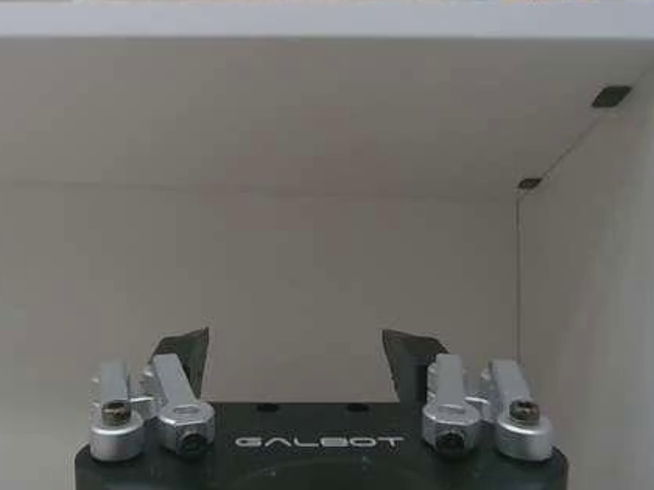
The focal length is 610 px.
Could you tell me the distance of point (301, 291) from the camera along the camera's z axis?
1.517 ft

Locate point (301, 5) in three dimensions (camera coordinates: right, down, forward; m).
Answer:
(-0.011, -0.098, 0.244)

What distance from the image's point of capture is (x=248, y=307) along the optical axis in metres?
0.46

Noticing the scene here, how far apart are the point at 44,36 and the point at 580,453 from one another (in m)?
0.33

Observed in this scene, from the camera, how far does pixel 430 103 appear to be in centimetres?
30.2

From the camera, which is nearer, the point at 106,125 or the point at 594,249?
the point at 594,249

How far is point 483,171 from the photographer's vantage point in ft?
1.31

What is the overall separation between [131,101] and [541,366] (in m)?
0.29

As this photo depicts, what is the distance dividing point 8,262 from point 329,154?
0.29 meters

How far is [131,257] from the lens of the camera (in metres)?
0.47

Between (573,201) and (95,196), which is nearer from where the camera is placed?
(573,201)

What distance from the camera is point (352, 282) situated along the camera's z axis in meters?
0.46

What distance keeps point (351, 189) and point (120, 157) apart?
0.551ft

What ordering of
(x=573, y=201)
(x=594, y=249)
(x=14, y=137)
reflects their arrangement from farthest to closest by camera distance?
(x=14, y=137)
(x=573, y=201)
(x=594, y=249)

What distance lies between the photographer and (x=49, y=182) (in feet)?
1.59

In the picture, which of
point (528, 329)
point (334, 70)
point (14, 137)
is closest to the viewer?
point (334, 70)

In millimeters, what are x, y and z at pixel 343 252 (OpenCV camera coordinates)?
(11, 5, 467)

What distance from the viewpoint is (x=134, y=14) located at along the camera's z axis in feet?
0.81

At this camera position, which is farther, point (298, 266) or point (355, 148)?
point (298, 266)

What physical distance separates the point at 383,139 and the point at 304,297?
0.16 m

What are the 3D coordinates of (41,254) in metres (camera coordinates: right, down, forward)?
(-0.232, 0.008, 0.474)

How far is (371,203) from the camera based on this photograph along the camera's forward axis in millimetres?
473
